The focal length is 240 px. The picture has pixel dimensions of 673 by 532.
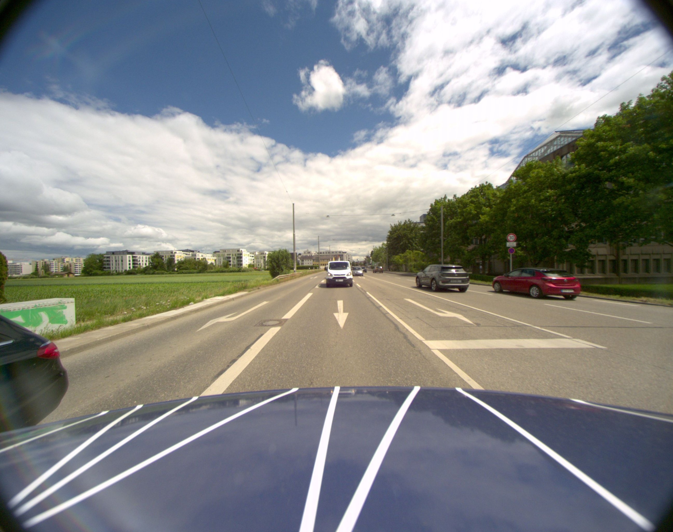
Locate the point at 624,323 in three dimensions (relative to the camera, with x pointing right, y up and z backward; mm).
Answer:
(8059, -1526, -6638)

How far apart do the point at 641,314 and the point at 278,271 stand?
79.3 ft

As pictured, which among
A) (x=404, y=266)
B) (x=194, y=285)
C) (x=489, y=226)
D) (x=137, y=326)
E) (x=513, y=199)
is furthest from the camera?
(x=404, y=266)

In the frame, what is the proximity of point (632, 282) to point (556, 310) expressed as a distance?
110 ft

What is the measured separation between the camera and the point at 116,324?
260 inches

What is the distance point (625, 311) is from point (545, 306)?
2.32m

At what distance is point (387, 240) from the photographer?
76.8m

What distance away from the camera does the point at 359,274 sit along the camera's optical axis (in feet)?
123

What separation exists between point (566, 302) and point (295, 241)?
29.6 meters

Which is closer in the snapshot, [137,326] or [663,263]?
[137,326]

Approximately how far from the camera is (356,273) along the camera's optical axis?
3745 centimetres

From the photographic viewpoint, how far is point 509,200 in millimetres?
23856

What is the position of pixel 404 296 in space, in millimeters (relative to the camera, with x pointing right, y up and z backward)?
(3483, -1479, -12393)

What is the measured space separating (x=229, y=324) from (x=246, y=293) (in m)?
6.93

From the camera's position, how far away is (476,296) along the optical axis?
12011 millimetres

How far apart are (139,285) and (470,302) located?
4793 cm

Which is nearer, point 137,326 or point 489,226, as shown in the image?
point 137,326

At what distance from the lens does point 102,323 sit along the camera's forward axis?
6.07 m

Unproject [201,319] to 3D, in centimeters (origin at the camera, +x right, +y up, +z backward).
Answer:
(-443, -166, -768)

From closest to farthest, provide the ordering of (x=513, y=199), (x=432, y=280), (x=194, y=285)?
1. (x=432, y=280)
2. (x=513, y=199)
3. (x=194, y=285)

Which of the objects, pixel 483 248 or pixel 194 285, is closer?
pixel 483 248

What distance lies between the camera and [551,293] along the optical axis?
10036 mm

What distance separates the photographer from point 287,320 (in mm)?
7459
